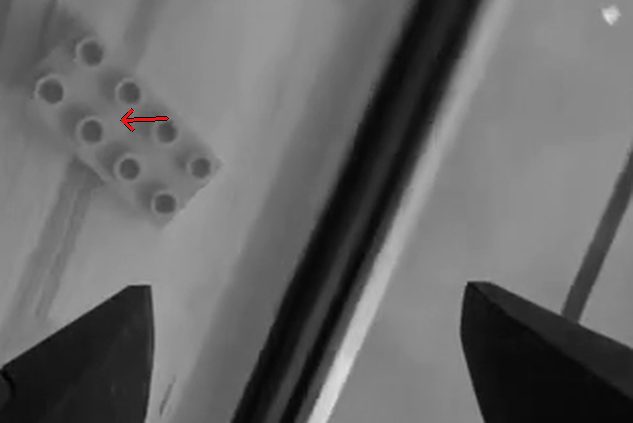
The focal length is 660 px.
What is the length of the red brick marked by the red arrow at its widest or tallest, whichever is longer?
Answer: About 63 millimetres
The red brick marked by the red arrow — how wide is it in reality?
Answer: About 33 millimetres
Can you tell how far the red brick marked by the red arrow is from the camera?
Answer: About 203 millimetres
